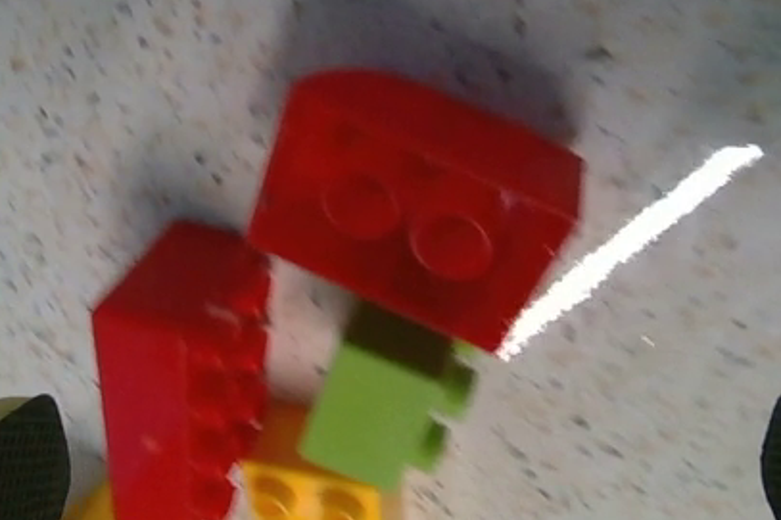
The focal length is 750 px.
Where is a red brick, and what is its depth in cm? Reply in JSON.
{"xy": [421, 196], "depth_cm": 11.8}
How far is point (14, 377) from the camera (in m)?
0.202
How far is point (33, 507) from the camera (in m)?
0.086
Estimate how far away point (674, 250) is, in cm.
13.5
